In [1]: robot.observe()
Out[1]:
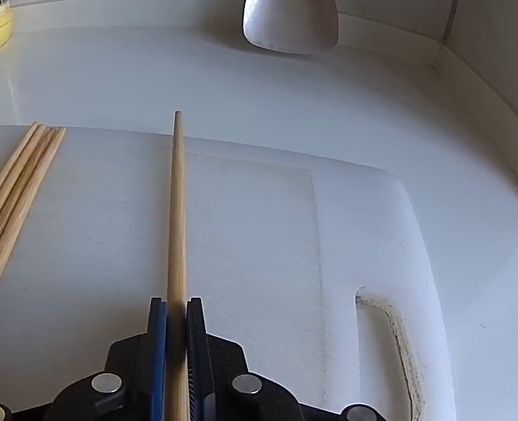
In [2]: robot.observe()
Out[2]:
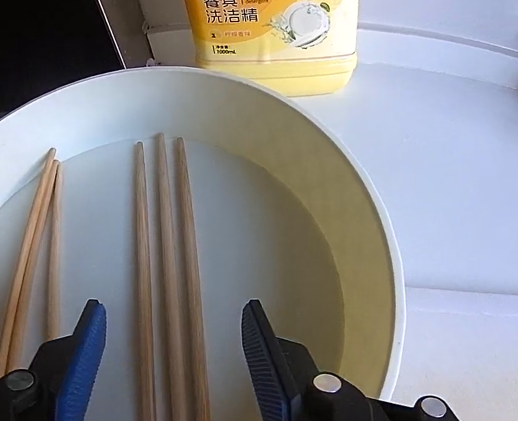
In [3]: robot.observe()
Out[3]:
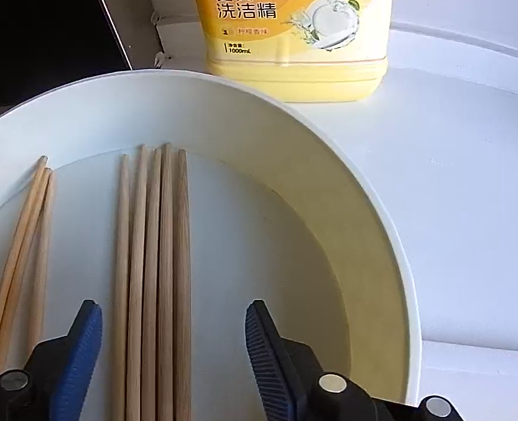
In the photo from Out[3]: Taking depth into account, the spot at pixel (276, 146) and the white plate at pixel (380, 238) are 7.6 cm apart.
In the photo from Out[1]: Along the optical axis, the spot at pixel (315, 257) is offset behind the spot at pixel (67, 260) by 2.4 cm.
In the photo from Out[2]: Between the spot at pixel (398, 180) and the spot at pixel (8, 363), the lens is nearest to the spot at pixel (8, 363).
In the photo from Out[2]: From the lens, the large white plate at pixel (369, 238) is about 15.9 cm away.
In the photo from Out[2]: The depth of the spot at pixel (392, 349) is 11.9 cm.
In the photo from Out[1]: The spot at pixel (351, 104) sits 29.1 cm from the camera.
